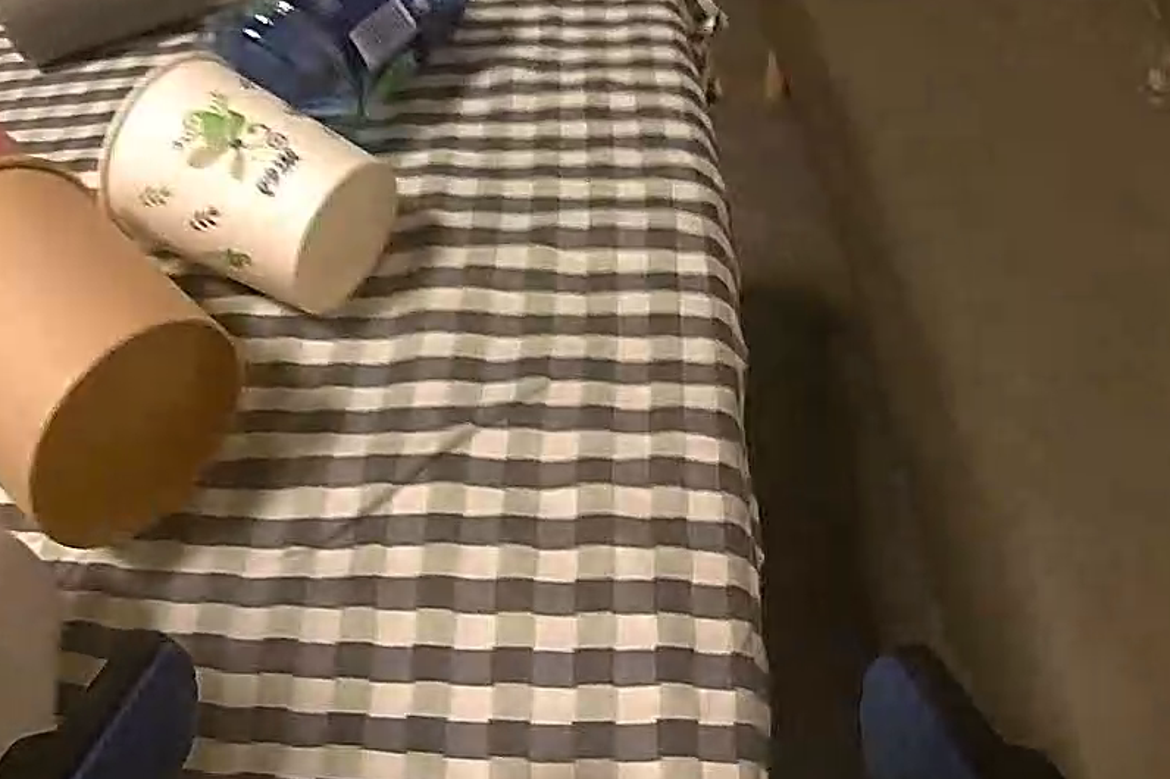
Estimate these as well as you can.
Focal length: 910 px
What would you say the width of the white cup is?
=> Best guess: 5.4 cm.
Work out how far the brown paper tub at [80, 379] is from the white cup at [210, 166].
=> roughly 9.0 cm
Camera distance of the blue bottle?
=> The camera is 30.4 cm from the blue bottle.
